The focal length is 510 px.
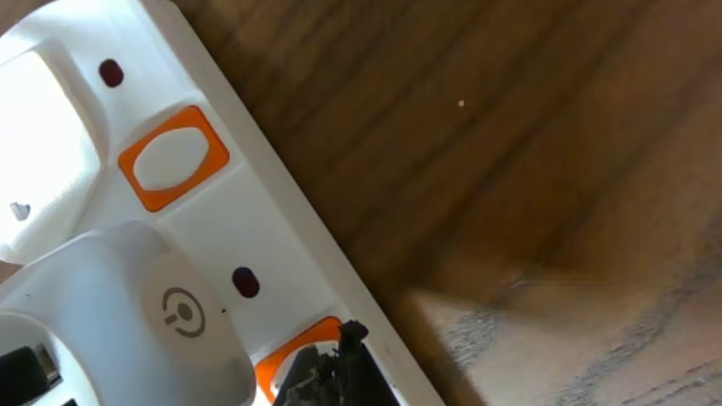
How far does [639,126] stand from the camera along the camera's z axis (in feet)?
0.349

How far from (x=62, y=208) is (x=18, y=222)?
14 millimetres

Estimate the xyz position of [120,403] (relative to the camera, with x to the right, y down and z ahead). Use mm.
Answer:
(-38, 32, 77)

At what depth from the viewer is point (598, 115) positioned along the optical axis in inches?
4.25

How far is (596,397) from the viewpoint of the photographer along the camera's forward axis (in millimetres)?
114

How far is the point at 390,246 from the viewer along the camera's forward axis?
0.122m

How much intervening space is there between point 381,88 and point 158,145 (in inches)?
2.05

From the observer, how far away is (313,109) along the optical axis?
12.3cm

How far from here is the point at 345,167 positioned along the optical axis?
0.404 ft

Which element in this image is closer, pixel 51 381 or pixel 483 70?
pixel 51 381

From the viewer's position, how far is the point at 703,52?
102 mm

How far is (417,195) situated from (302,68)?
0.135 ft

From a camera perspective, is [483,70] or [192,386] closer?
[192,386]

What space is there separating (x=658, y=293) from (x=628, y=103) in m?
0.039

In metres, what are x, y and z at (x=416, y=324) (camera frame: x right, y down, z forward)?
(0.013, 0.029, 0.123)

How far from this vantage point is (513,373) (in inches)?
4.66

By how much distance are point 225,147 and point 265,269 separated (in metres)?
0.028

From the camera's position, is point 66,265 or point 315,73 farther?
point 315,73

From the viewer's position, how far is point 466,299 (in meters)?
0.119

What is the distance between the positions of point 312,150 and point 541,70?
5.4cm

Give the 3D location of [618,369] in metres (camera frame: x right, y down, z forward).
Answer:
(0.054, 0.035, 0.113)
